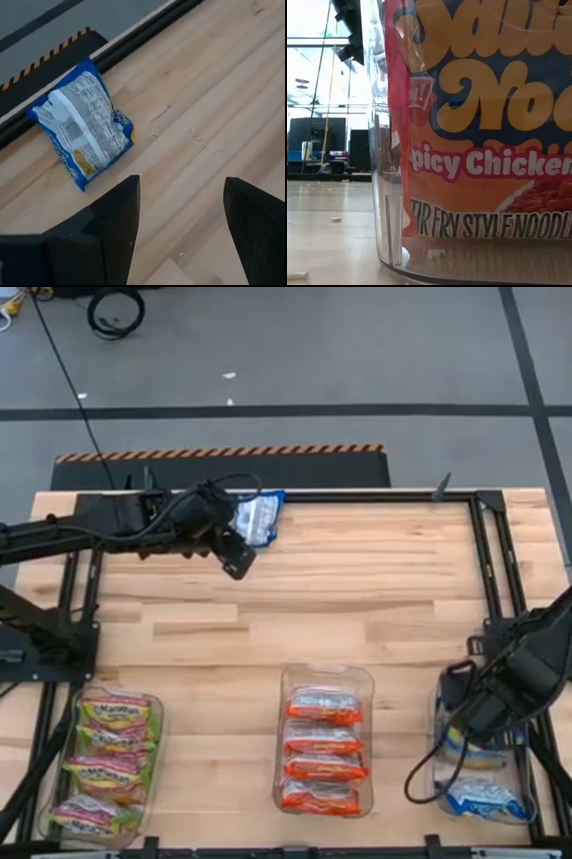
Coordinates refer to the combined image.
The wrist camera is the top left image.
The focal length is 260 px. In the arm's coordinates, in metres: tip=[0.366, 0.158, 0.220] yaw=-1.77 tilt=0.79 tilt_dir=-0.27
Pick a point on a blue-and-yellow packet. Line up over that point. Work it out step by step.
Blue-and-yellow packet: pixel (83, 123)
Spot straight below the gripper: (158, 237)
Offset right in the picture ≈ -0.094 m
Offset up in the picture ≈ 0.125 m
Picture right, in the arm's axes = (cos(yaw), sin(yaw)) = (cos(-1.77), sin(-1.77)) = (-0.198, -0.980)
Picture up, in the arm's axes = (-sin(yaw), cos(yaw)) = (0.980, -0.198)
Move = offset right × picture right + offset up × picture up = -0.094 × (-0.198, -0.980) + 0.125 × (0.980, -0.198) = (0.141, 0.067) m
Target = tip + move = (0.366, 0.158) + (0.141, 0.067) = (0.507, 0.225) m
Distance to move = √(0.141² + 0.067²) = 0.156 m
Already lined up (within 0.02 m)? 0.156 ≥ 0.02, so no
